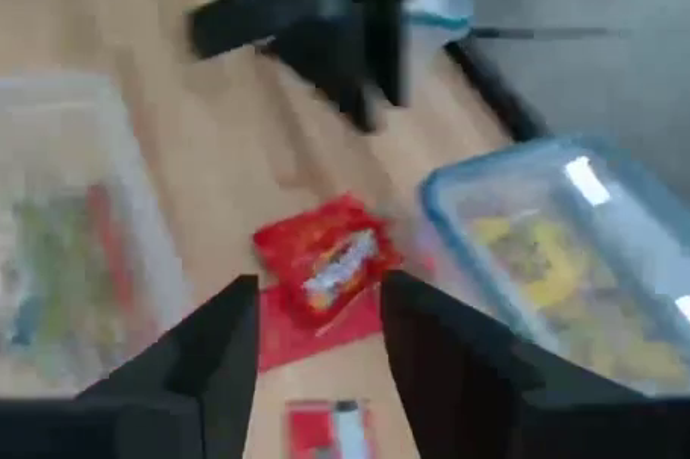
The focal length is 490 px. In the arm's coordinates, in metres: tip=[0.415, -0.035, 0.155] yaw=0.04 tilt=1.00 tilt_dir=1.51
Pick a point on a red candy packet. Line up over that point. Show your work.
Red candy packet: at (328, 253)
Going straight down, the gripper lands at: (249, 450)
Error right in the image ~ 0.044 m
Error up in the image ~ 0.112 m
Image right, in the arm's axes = (cos(yaw), sin(yaw)) = (cos(0.04), sin(0.04)) = (0.999, 0.040)
Image up, in the arm's axes = (-sin(yaw), cos(yaw)) = (-0.040, 0.999)
Move = error right * image right + error up * image up = 0.044 * (0.999, 0.040) + 0.112 * (-0.040, 0.999) = (0.039, 0.114) m
Goal = tip + move = (0.415, -0.035) + (0.039, 0.114) = (0.454, 0.079) m
Length of the move = sqrt(0.039**2 + 0.114**2) = 0.120 m
Lined up before moving (within 0.02 m)? 0.120 >= 0.02, so no
